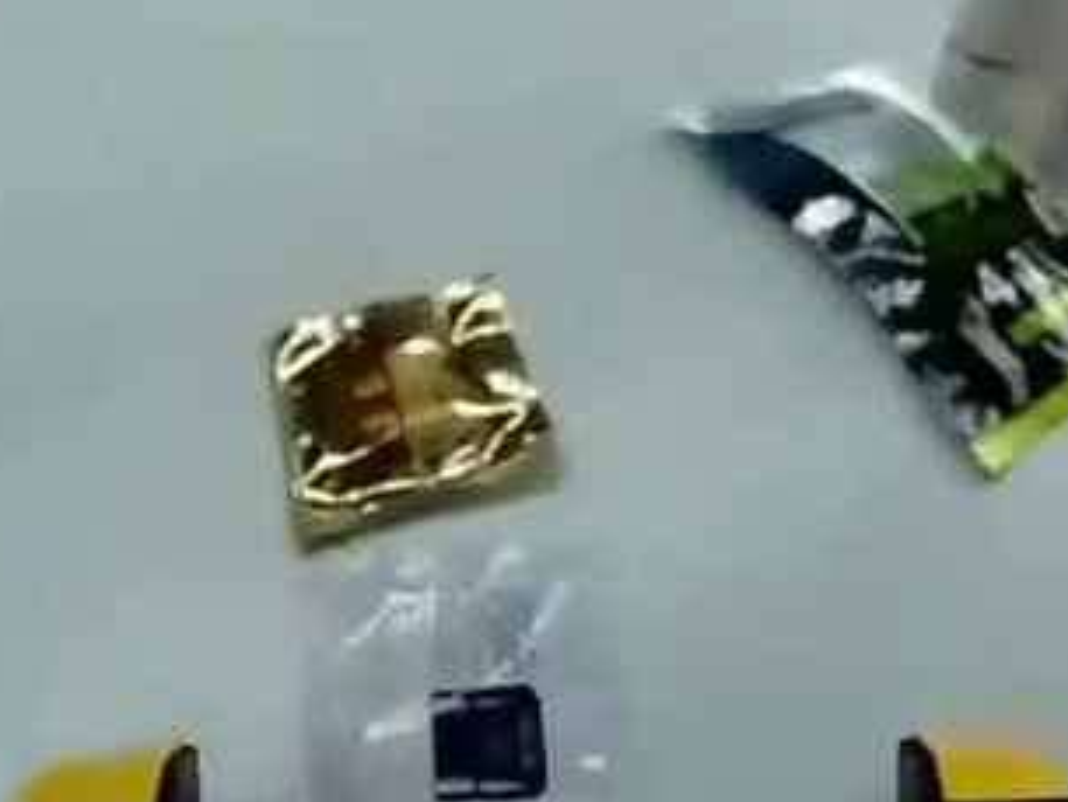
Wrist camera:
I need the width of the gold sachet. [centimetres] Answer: 6.2 cm
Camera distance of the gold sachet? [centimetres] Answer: 17.8 cm
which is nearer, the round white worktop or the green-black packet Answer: the green-black packet
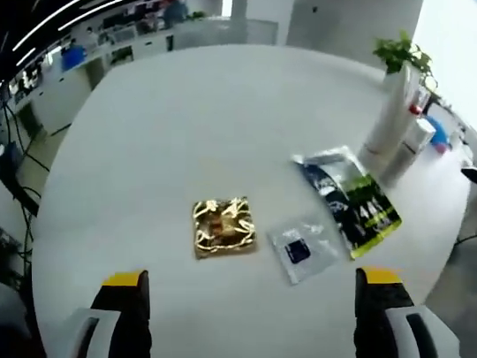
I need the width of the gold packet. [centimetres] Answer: 6.2 cm
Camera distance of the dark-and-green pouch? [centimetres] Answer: 21.8 cm
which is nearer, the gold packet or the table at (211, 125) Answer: the gold packet
